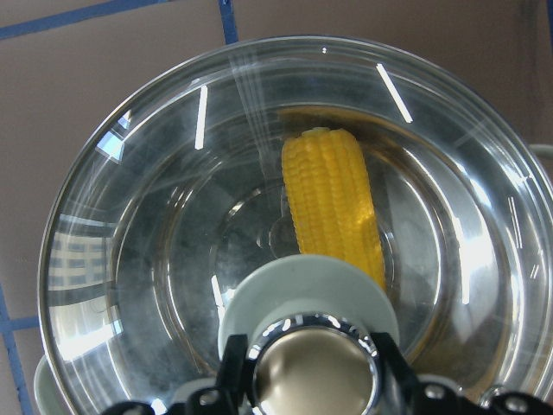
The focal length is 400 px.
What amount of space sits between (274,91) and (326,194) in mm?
63

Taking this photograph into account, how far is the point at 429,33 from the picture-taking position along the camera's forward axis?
0.988ft

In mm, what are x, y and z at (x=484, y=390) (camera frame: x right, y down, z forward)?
(106, 98, 209)

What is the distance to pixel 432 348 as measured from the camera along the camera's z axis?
0.270 m

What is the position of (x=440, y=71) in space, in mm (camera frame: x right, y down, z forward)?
(73, -62, 184)

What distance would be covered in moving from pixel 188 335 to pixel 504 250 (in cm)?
20.3

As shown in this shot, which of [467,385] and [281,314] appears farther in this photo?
[467,385]

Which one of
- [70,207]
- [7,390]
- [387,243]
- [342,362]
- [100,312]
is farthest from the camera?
[7,390]

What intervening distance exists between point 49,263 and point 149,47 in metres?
0.196

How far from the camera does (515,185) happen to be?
0.186m

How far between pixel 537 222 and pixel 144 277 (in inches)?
8.64

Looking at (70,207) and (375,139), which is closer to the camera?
(70,207)

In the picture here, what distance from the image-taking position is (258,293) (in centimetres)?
15.9

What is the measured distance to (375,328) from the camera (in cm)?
15.6

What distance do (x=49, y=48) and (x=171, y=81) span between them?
19.5 cm

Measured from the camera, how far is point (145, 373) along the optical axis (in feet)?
0.767

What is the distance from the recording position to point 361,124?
0.740 ft

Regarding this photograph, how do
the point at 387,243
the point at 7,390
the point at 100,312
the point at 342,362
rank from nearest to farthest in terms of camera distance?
the point at 342,362 → the point at 100,312 → the point at 387,243 → the point at 7,390

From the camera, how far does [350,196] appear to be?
0.224m

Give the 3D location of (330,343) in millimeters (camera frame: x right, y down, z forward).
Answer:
(16, 46, 131)

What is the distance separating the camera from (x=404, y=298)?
11.20 inches

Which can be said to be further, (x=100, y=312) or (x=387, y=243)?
(x=387, y=243)

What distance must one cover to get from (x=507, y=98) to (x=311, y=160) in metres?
0.183
